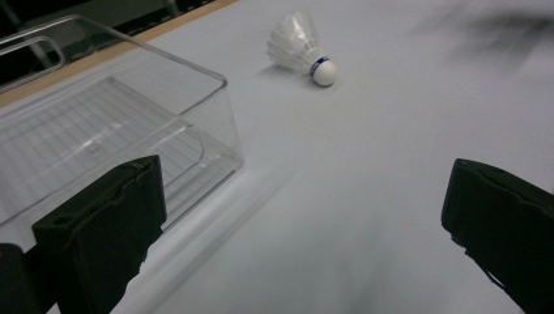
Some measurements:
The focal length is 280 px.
Q1. Checking: how far is the spot at (133, 131) from my camera right now? Answer in centimetres. Roughly is fine. Digits only.
A1. 28

Q2. Checking: how far is the spot at (312, 85) from my camera right now? Answer in centimetres. Roughly is fine. Digits only.
A2. 31

Q3. Checking: how far is the spot at (205, 212) from my camera right now? Answer in centimetres. Roughly is fine. Digits only.
A3. 21

Q4. Checking: how far is the spot at (98, 187) from my camera right now? Answer in centimetres. Roughly is fine. Digits only.
A4. 7

Q5. Checking: how far is the spot at (275, 102) from my camera right now? Answer in centimetres. Roughly is fine. Digits only.
A5. 29

Q6. Checking: how far is the spot at (387, 298) from my camera right now? Answer in centimetres. Roughly is fine. Digits only.
A6. 16

Q7. Could you work out the distance between the spot at (205, 212) and the spot at (387, 298)? Answer in centimetres. Roughly is fine. Digits only.
A7. 13

Q8. Let me know the depth of the spot at (358, 165). Answer in centimetres. Roughly is fine. Digits only.
A8. 23

